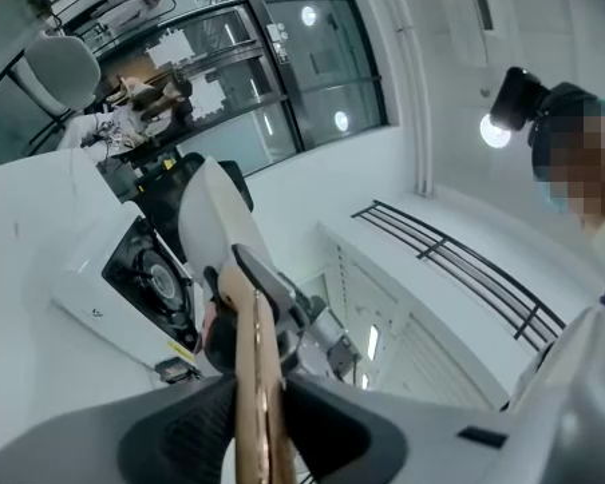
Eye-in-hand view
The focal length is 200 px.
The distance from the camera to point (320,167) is 11 ft.
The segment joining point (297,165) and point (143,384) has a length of 10 ft.
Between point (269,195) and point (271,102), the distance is 5 ft.
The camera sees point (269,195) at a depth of 10 ft.
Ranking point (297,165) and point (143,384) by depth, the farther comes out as point (297,165).
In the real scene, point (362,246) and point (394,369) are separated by 8 ft, point to point.
